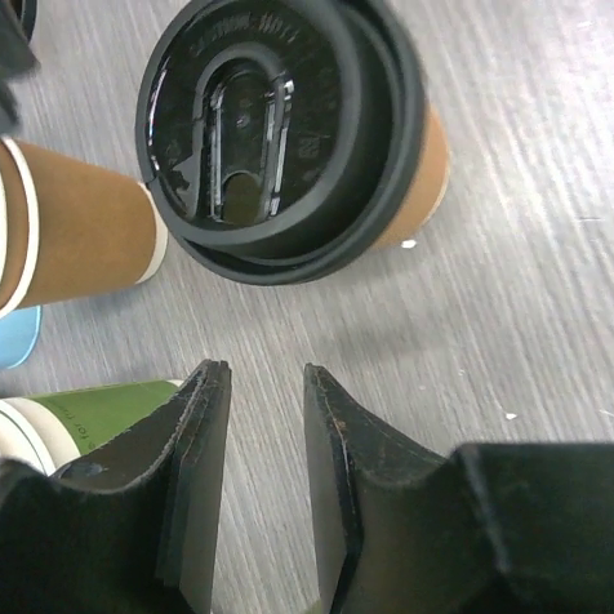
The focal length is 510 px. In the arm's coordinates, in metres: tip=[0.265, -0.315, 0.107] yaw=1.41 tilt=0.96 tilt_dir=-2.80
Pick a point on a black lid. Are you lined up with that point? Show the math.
Black lid: pixel (270, 106)
Spot straight below the gripper: (383, 340)
Gap right in the image ≈ 0.011 m, ignoring height (the point only appears left of the landing spot because of the viewpoint)
Gap up in the image ≈ 0.073 m
Image right, in the arm's axes = (cos(yaw), sin(yaw)) = (cos(1.41), sin(1.41)) = (0.160, 0.987)
Image up, in the arm's axes = (-sin(yaw), cos(yaw)) = (-0.987, 0.160)
Move = gap right × image right + gap up × image up = 0.011 × (0.160, 0.987) + 0.073 × (-0.987, 0.160) = (-0.070, 0.023) m
Goal = tip + move = (0.265, -0.315) + (-0.070, 0.023) = (0.195, -0.292) m
Length of the move = √((-0.070)² + 0.023²) = 0.074 m
Lined up (within 0.02 m)? 0.074 ≥ 0.02, so no
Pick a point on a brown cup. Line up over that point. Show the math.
Brown cup: pixel (98, 226)
Spot straight below the gripper: (383, 340)
Gap right in the image ≈ -0.120 m
Gap up in the image ≈ 0.051 m
Image right, in the arm's axes = (cos(yaw), sin(yaw)) = (cos(1.41), sin(1.41)) = (0.160, 0.987)
Image up, in the arm's axes = (-sin(yaw), cos(yaw)) = (-0.987, 0.160)
Move = gap right × image right + gap up × image up = -0.120 × (0.160, 0.987) + 0.051 × (-0.987, 0.160) = (-0.070, -0.110) m
Goal = tip + move = (0.265, -0.315) + (-0.070, -0.110) = (0.195, -0.425) m
Length of the move = √((-0.070)² + (-0.110)²) = 0.130 m
Lined up before moving (within 0.02 m)? 0.130 ≥ 0.02, so no
